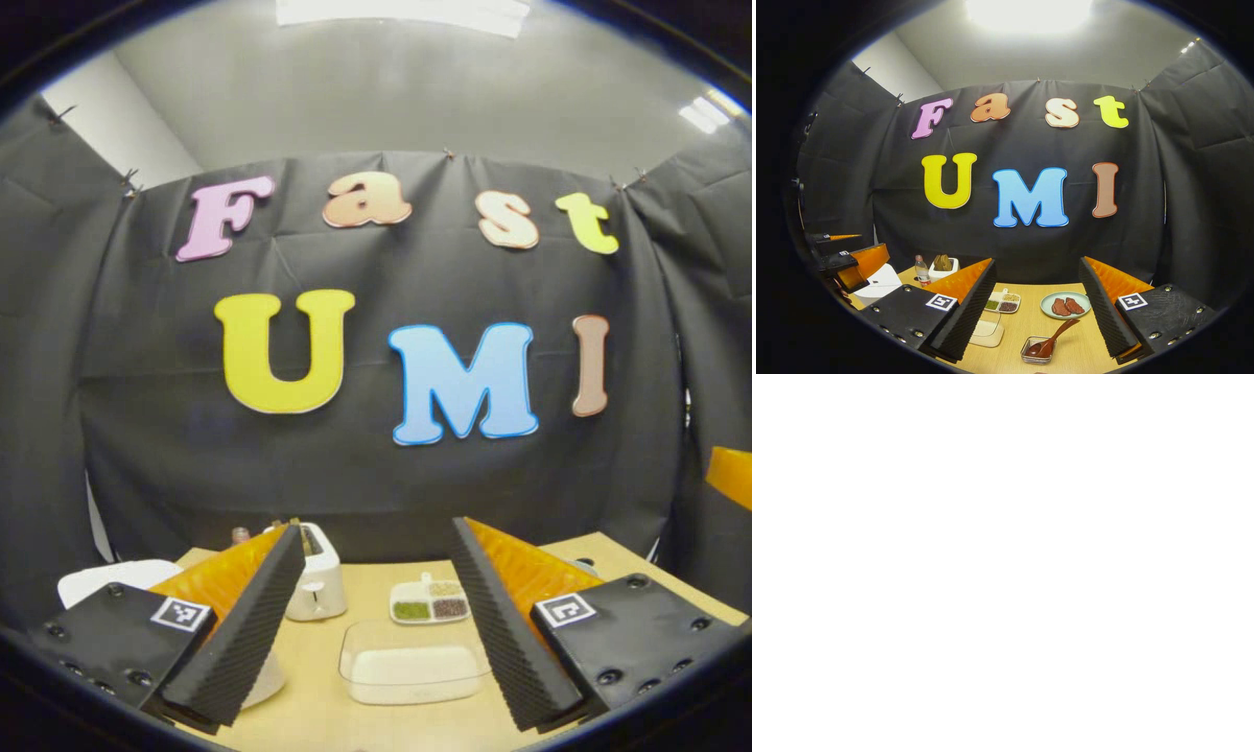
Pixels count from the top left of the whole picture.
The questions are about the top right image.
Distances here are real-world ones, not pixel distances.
Question: Report the point-to-point distance between point (x=1127, y=117) and point (x=958, y=173). No need to be exact.
Answer: ~102 centimeters

Question: I need to know: is point (x=1019, y=251) nearer the camera than point (x=958, y=173) is? Reply YES or NO.
Answer: YES

Question: How do point (x=1049, y=251) and point (x=999, y=136) compare, which is closer to the camera?
Answer: point (x=1049, y=251)

Question: What's the z-distance of point (x=1082, y=119) from the camera? No need to be exact.
Answer: ~77 centimeters

Question: Where along the depth axis is point (x=1165, y=167), counting from the camera? No need to be exact.
Answer: ~54 centimeters

Question: How far is point (x=1127, y=117) from me, looking through this camera? No need to be exact.
Answer: ~71 centimeters

